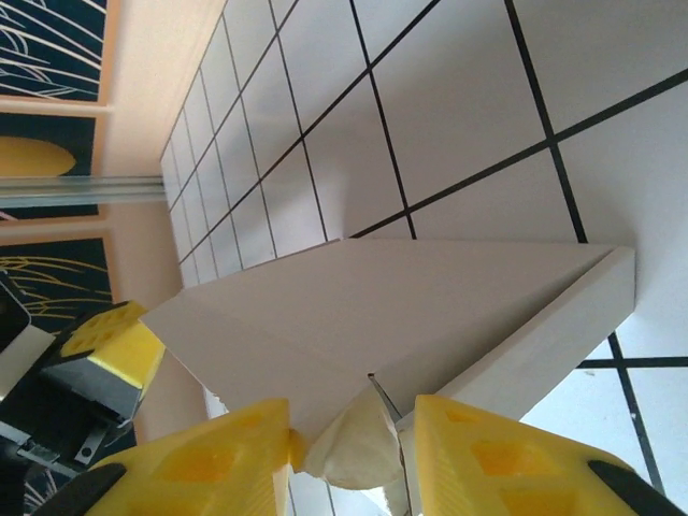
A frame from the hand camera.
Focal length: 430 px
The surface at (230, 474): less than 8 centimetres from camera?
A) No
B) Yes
B
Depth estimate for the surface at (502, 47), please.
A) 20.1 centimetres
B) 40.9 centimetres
A
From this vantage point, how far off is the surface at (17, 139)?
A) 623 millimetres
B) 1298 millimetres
A
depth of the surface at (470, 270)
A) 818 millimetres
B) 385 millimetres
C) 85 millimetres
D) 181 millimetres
D
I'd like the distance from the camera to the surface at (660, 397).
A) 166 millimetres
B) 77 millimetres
A
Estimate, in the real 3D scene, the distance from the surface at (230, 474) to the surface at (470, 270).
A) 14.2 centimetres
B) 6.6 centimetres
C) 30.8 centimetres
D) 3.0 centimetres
A
